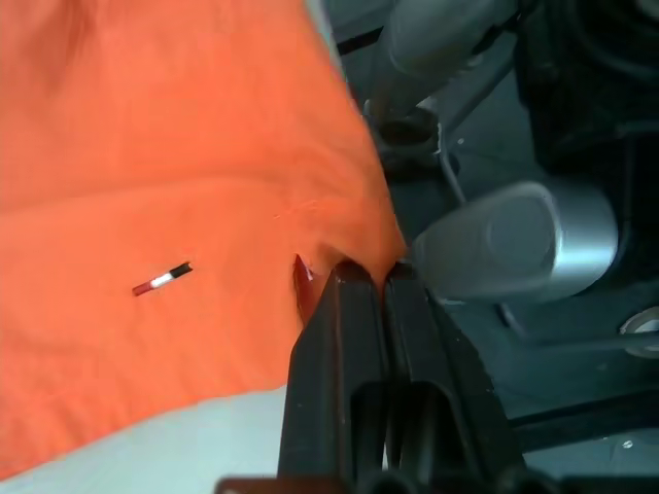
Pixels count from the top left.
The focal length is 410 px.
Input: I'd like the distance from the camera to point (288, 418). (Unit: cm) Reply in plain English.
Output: It's roughly 6.0 centimeters from the lens.
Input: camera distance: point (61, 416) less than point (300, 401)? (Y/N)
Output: N
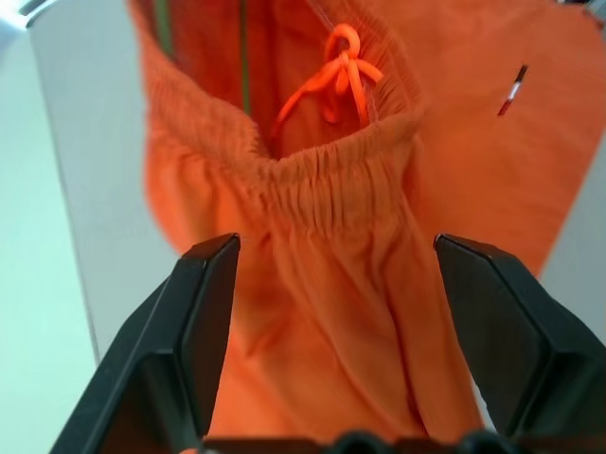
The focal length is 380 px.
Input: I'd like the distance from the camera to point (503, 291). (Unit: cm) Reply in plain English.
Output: It's roughly 7.2 centimeters from the lens.
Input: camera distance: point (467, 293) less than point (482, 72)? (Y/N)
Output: Y
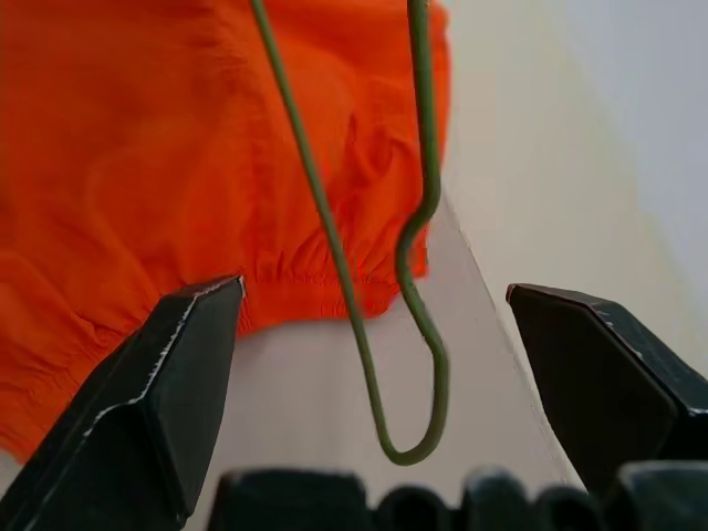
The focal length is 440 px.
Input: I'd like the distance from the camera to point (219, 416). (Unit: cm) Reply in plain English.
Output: It's roughly 8.4 centimeters from the lens.
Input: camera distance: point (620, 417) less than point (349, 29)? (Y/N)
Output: Y
